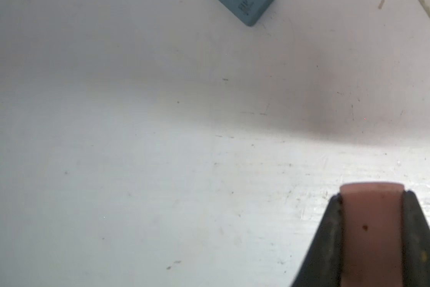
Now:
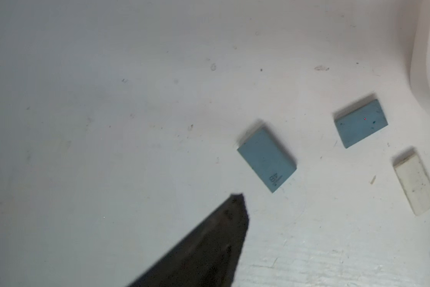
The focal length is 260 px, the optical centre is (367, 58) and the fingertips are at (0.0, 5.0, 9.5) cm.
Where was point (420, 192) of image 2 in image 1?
out of view
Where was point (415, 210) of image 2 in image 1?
out of view
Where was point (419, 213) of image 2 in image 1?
out of view
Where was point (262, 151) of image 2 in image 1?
out of view
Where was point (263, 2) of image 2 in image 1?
out of view
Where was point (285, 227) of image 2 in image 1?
[272, 68]
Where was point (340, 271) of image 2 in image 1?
[350, 116]
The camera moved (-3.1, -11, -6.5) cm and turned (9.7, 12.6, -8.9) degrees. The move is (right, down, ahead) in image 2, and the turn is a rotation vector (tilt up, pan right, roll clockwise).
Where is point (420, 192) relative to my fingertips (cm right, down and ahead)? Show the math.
In image 1: out of view, so can't triangulate
Depth by eye: about 23.4 cm
Right of the camera: about 4.8 cm
Down from the camera: about 11.3 cm
Offset = (right, down, depth) - fingertips = (4.8, 11.3, 23.4) - (0.0, 5.0, 9.5) = (4.8, 6.3, 13.9) cm
Would the fingertips close on that exact spot? no
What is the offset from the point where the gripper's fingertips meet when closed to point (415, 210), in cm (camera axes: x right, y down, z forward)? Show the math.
In image 1: out of view, so can't triangulate
Depth by eye: about 23.1 cm
Right of the camera: about 4.2 cm
Down from the camera: about 12.7 cm
Offset = (right, down, depth) - fingertips = (4.2, 12.7, 23.1) - (0.0, 5.0, 9.5) = (4.2, 7.7, 13.6) cm
Would the fingertips close on that exact spot? no
